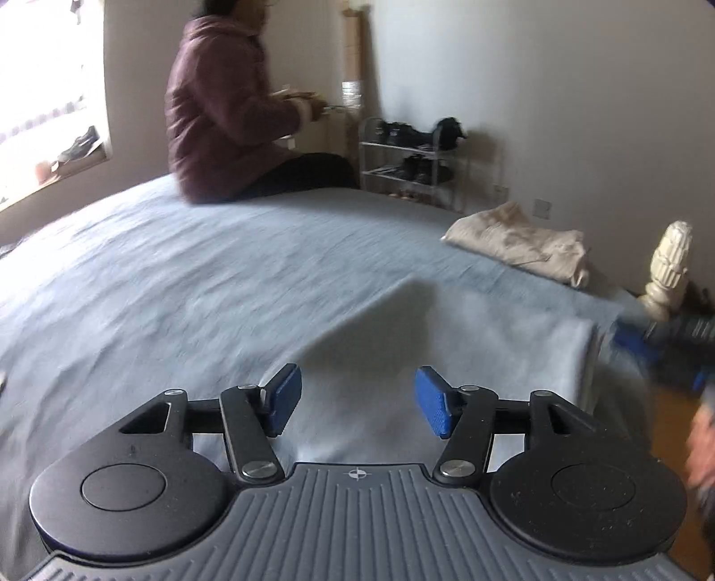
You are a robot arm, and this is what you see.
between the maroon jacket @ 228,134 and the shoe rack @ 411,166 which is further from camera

The shoe rack

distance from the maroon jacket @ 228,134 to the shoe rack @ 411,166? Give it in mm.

1073 mm

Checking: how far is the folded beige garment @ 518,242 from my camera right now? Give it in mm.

514 mm

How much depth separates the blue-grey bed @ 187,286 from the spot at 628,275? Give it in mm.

700 mm

